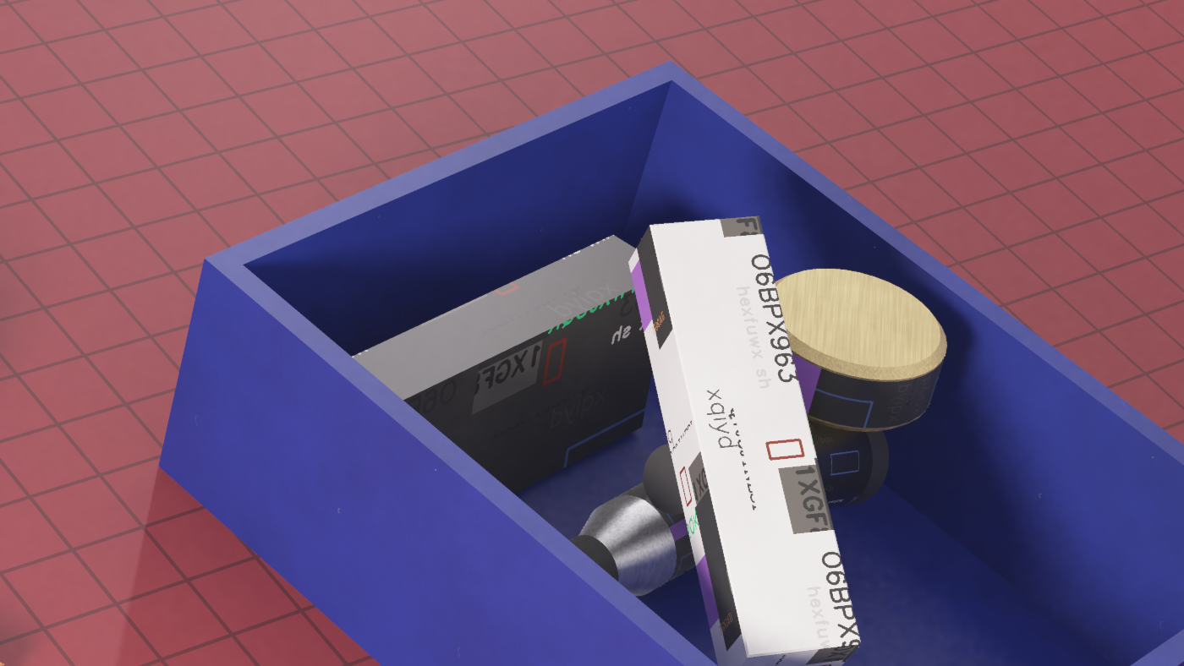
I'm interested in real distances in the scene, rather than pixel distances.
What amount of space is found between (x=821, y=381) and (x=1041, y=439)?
0.392ft

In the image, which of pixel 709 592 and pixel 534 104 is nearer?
pixel 709 592

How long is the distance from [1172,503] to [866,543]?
0.153 m

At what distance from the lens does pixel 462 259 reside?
164.9cm

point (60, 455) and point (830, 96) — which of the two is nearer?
point (60, 455)

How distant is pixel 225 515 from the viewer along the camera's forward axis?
1.560 m

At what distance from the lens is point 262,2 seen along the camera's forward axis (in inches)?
73.84

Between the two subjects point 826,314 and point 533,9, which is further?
point 533,9

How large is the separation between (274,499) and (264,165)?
28.4 centimetres

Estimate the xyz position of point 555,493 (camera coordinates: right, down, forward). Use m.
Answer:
(-0.017, 0.073, 1.627)

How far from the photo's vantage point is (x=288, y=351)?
149.0 centimetres

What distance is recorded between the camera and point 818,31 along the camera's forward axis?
1.983 metres

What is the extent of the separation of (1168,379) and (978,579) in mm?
216

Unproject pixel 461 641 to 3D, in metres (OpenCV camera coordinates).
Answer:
(-0.054, 0.128, 1.477)

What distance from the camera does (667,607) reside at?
158.6cm

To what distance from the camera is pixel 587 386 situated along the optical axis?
161.6 centimetres

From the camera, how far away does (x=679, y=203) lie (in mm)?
1719
